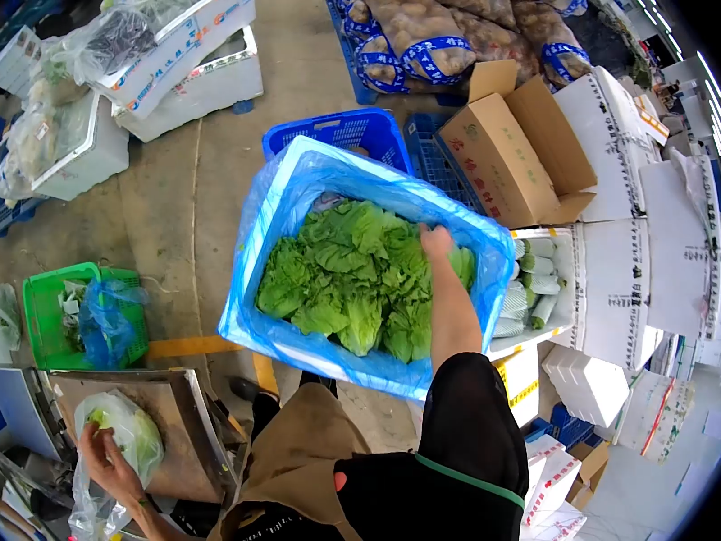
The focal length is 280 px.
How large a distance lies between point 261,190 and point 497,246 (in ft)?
1.880

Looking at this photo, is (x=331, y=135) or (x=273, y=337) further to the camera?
(x=331, y=135)

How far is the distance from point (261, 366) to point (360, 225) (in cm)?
88.4

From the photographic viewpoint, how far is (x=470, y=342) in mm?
371

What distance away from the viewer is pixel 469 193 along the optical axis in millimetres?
1166

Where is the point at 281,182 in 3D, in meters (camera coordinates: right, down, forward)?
(-0.155, -0.176, 0.516)

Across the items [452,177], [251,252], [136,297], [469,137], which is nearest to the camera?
[251,252]

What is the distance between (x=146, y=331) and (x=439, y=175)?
1.562 meters

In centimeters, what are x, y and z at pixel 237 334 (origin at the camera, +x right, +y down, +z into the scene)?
(-23.8, 12.6, 49.4)

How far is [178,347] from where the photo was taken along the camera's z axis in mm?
1063

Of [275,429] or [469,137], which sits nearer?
[275,429]

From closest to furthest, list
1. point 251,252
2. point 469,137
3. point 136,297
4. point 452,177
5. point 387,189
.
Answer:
point 251,252
point 387,189
point 136,297
point 469,137
point 452,177

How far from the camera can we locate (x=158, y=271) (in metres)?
1.045

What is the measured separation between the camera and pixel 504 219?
1.042m

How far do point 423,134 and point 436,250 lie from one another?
0.830m

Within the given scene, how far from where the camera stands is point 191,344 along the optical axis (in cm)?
108.2

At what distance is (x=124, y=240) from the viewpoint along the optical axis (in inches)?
39.22

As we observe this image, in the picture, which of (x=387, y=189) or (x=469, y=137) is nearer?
(x=387, y=189)

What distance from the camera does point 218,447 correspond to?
2.150ft

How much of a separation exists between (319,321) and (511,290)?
2.477ft

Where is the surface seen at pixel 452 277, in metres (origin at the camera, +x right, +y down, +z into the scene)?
(0.173, 0.013, 0.503)

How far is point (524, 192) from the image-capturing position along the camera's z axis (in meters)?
0.881

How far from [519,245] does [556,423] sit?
5.548 feet
